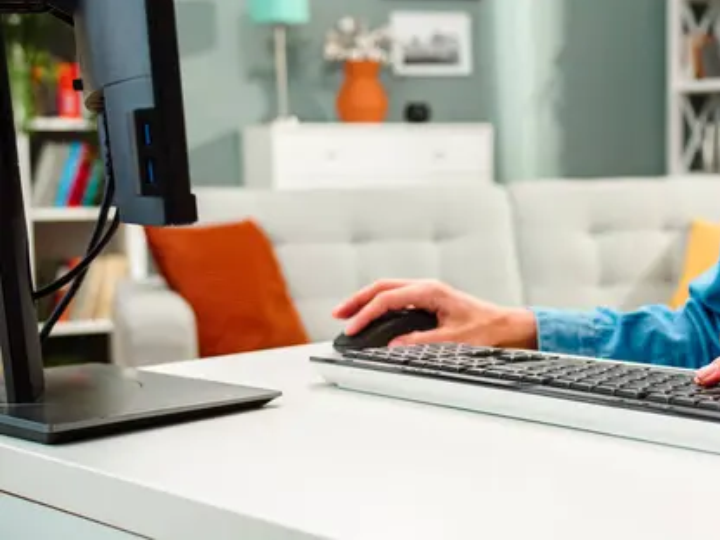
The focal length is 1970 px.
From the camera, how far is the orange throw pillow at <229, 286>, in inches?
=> 195.3 in.
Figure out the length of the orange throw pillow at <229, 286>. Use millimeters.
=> 471 mm.
